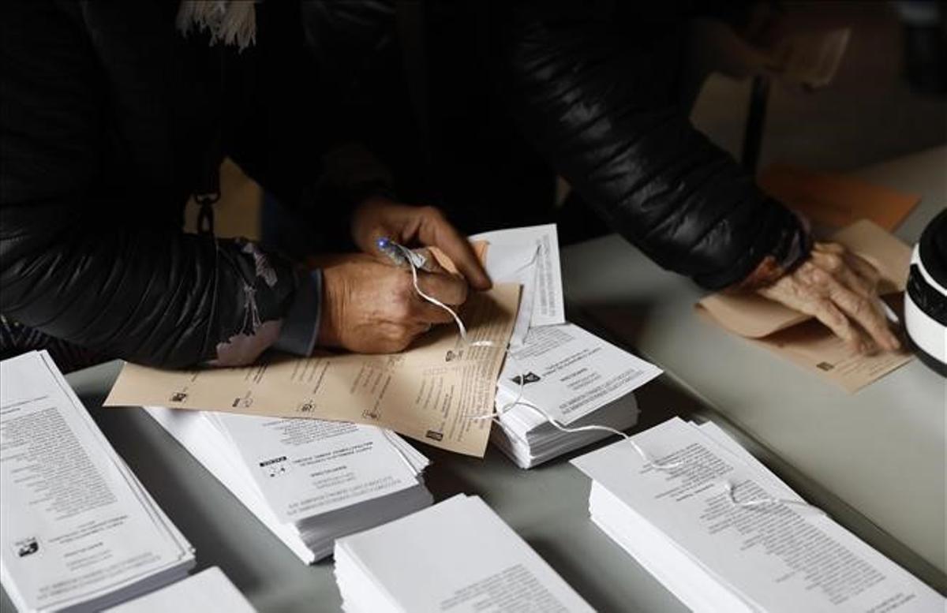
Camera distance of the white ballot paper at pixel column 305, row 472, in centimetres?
The white ballot paper at pixel column 305, row 472 sits 118.9 centimetres from the camera.
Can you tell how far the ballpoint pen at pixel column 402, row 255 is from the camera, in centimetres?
In this image, the depth of the ballpoint pen at pixel column 402, row 255 is roughly 135.9 centimetres.
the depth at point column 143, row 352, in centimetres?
Point column 143, row 352 has a depth from the camera of 128.3 centimetres.
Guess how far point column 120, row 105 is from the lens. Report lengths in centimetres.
From the viewpoint of this photo, point column 120, row 105 is 128.3 centimetres away.
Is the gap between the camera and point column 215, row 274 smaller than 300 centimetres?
yes
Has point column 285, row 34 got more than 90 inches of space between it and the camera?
no
